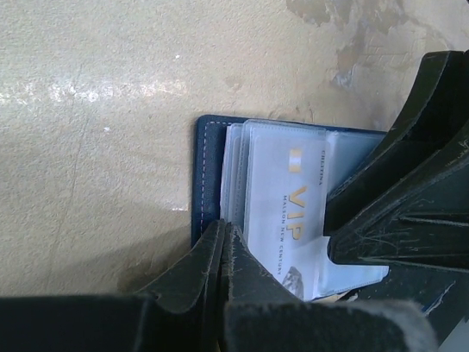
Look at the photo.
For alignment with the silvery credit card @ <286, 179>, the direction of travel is right.
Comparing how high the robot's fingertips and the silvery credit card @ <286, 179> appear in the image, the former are lower.
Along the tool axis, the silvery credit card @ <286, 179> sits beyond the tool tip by 0.02 m.
